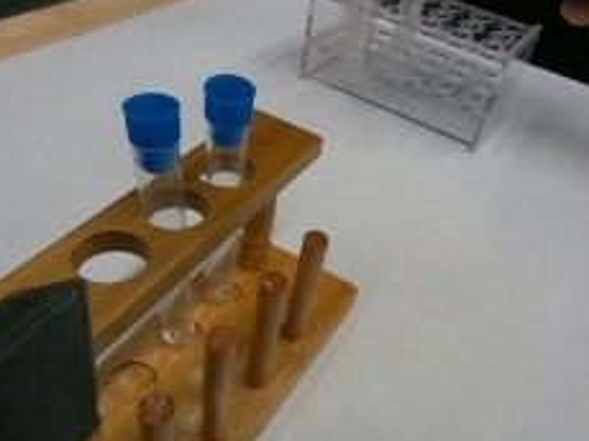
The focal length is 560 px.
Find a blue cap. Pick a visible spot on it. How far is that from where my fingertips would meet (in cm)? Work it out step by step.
Where the fingertips would meet: pixel (354, 319), depth ≈ 11.4 cm
Blue cap: pixel (229, 91), depth ≈ 17.6 cm
Forward = object depth - fingertip depth = 17.6 - 11.4 = 6.2 cm
Right of the fingertips ≈ -3.4 cm
Down from the fingertips ≈ -6.8 cm
Distance = √(forward² + right² + down²) = √(6.2² + (-3.4)² + (-6.8)²) = 9.8 cm
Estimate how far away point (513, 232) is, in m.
0.350
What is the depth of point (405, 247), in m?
0.324
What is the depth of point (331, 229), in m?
0.326
